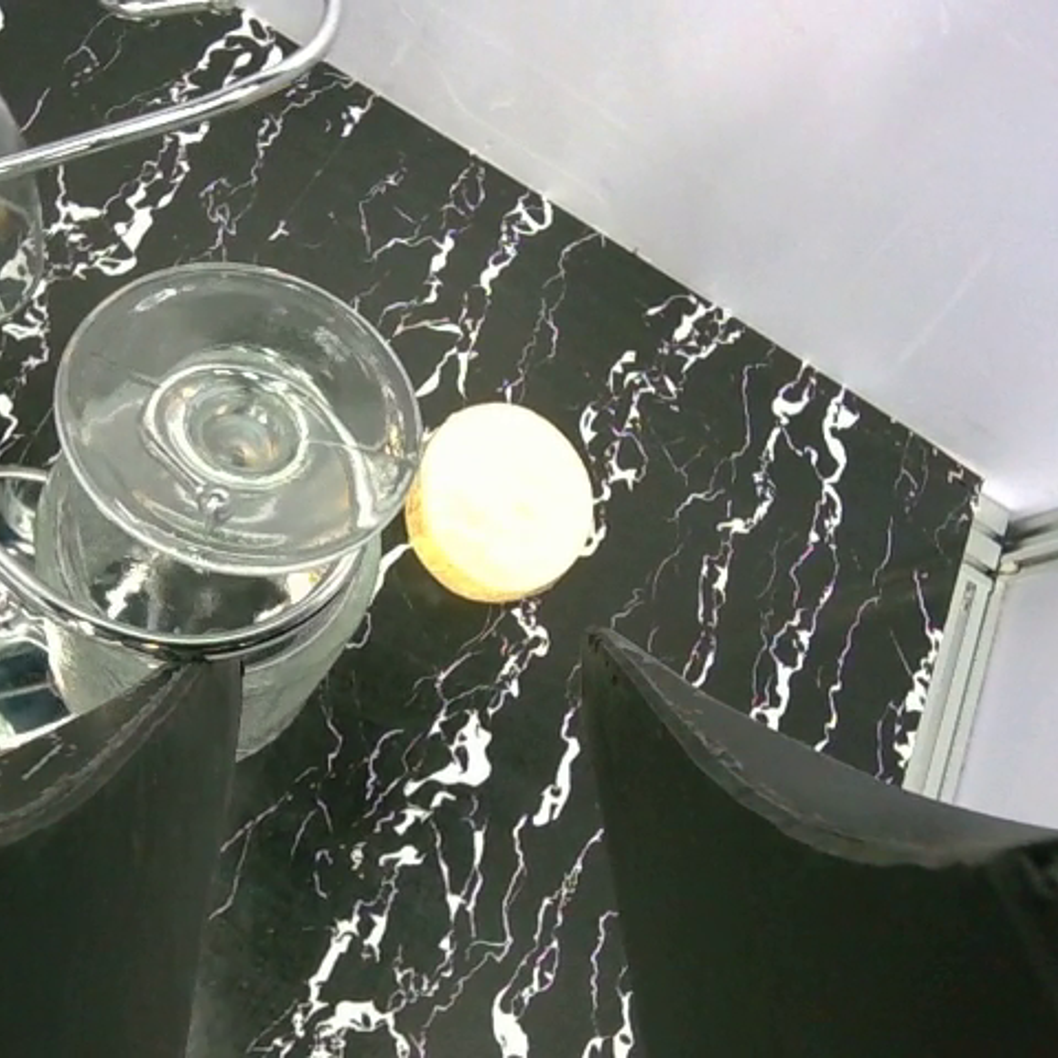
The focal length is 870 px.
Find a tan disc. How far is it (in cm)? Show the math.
Pixel: (499, 519)
Endpoints: (430, 437), (564, 571)
Apparent size = sqrt((564 - 430)^2 + (571 - 437)^2) = 190 px
Physical size ≈ 10.4 cm
Depth = focal length * physical size / apparent size = 870 * 10.4 / 190 = 47.6 cm
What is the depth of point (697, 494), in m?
0.554
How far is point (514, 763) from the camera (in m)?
0.477
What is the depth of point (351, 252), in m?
0.538
